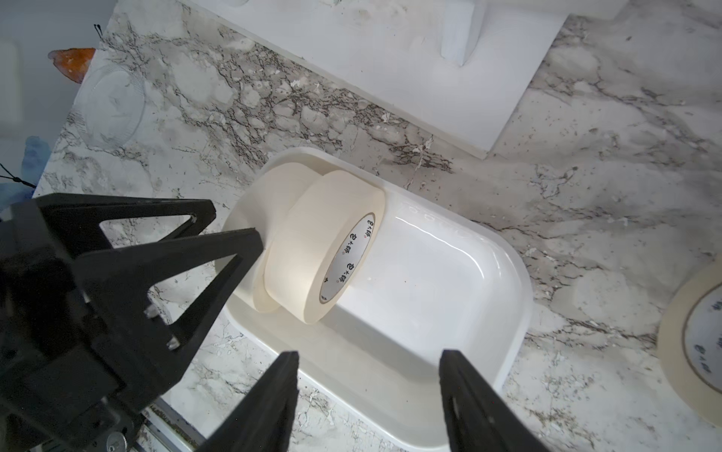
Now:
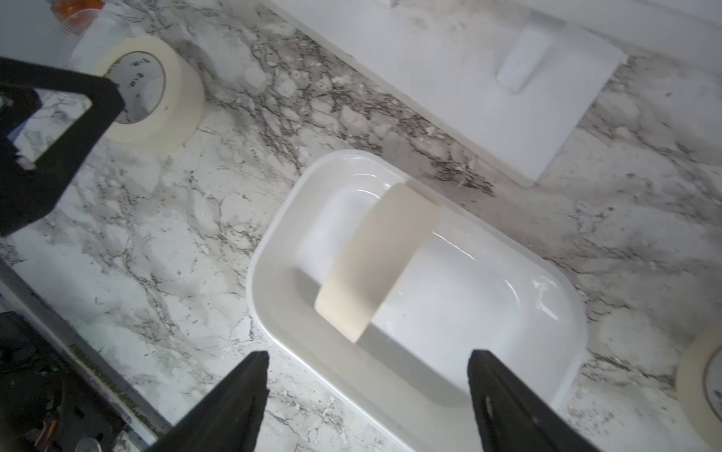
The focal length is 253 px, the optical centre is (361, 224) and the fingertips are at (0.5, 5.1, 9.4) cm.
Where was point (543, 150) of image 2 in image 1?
[494, 119]
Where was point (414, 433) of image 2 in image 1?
[387, 413]
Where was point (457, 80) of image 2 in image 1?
[403, 64]
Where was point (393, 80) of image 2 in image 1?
[342, 74]
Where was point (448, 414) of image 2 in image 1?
[417, 389]
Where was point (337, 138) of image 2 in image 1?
[300, 138]
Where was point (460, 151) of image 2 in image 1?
[416, 133]
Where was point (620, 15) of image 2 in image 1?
out of view
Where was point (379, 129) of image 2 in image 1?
[338, 123]
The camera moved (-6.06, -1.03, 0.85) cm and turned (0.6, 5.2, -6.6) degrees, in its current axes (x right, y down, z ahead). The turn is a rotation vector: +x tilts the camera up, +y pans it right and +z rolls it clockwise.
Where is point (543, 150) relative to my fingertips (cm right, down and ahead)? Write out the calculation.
Match in image 1: (494, 119)
Lens distortion: small
Corrected for the turn = (494, 119) rotated by (-0.6, -5.2, 6.6) degrees = (476, 140)
Disparity in x = 476 − 543 = -67 px
Pixels from centre = 476 − 361 = 115 px
Depth = (focal length × move right − pixels from centre × move ahead) ÷ disparity = (253 × (-6.06) − 115 × 0.85) ÷ (-67) = (-1533.18 − 97.75) ÷ (-67) = -1630.93 ÷ (-67) = 24.3 cm
Right of the camera ≈ 17.4 cm
Down from the camera ≈ -6.7 cm
From the fingertips = (right, down, depth) − fingertips = (17.4, -6.7, 24.3) − (0.5, 5.1, 9.4) = (16.9, -11.8, 14.9) cm
Between the fingers? no
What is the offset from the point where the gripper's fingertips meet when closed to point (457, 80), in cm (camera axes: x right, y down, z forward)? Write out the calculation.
Match in image 1: (403, 64)
Lens distortion: small
Corrected for the turn = (403, 64) rotated by (-0.6, -5.2, 6.6) degrees = (397, 74)
Disparity in x = 397 − 457 = -60 px
Pixels from centre = 397 − 361 = 36 px
Depth = (focal length × move right − pixels from centre × move ahead) ÷ disparity = (253 × (-6.06) − 36 × 0.85) ÷ (-60) = (-1533.18 − 30.6) ÷ (-60) = -1563.78 ÷ (-60) = 26.1 cm
Right of the camera ≈ 9.8 cm
Down from the camera ≈ -13.9 cm
From the fingertips = (right, down, depth) − fingertips = (9.8, -13.9, 26.1) − (0.5, 5.1, 9.4) = (9.3, -19.0, 16.7) cm
Between the fingers? no
